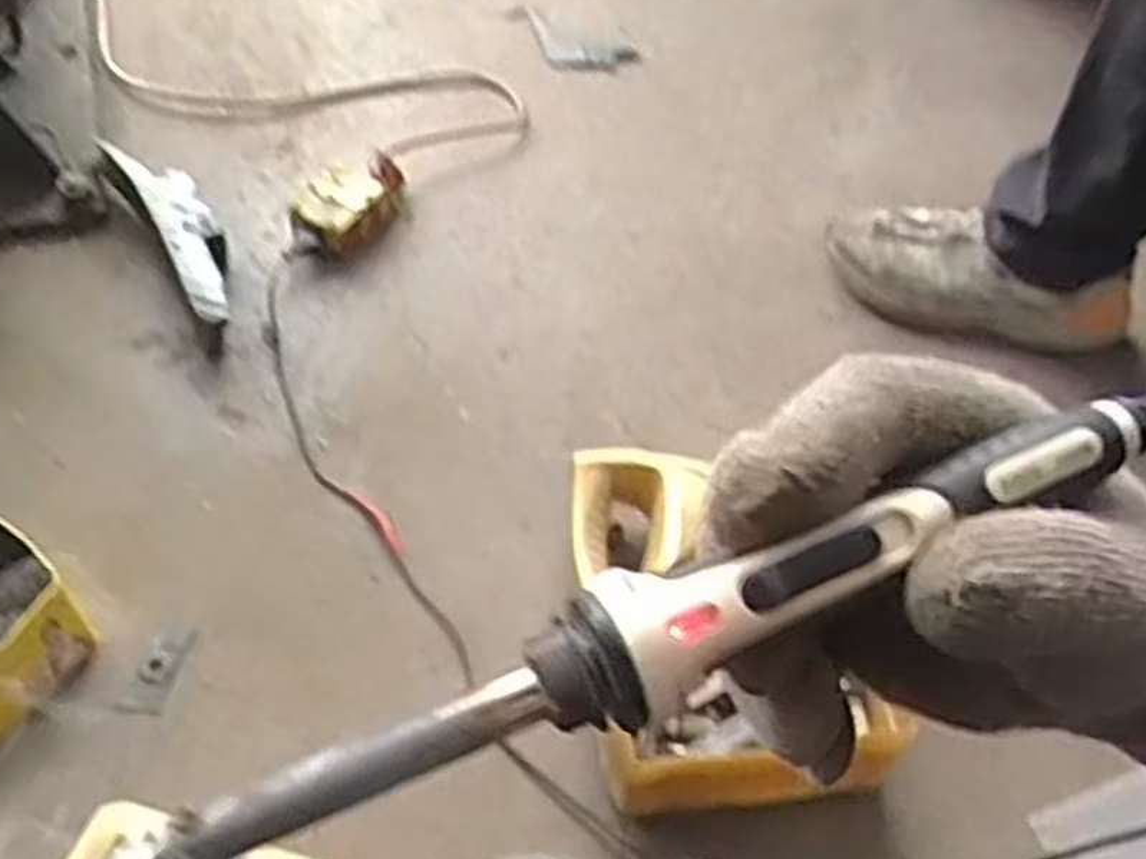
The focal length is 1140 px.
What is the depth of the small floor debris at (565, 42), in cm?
135.9
